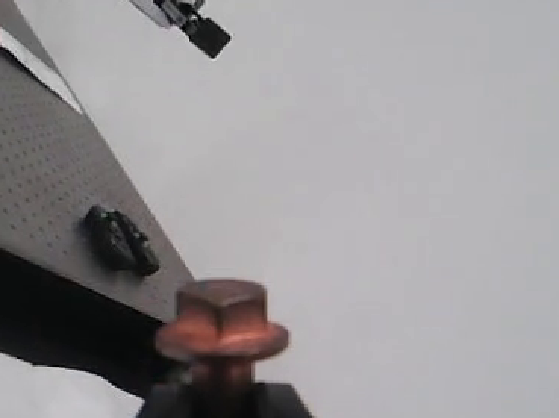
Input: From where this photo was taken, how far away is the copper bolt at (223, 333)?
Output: Approximately 10.5 centimeters.
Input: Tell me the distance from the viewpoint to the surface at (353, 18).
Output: Approximately 109.7 centimeters.
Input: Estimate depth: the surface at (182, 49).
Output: Approximately 128.7 centimeters.
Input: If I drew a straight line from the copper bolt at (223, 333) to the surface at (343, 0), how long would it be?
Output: Approximately 106.8 centimeters.
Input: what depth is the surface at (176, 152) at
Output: Approximately 121.3 centimeters.
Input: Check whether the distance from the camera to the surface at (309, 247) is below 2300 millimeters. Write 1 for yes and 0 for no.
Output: 1
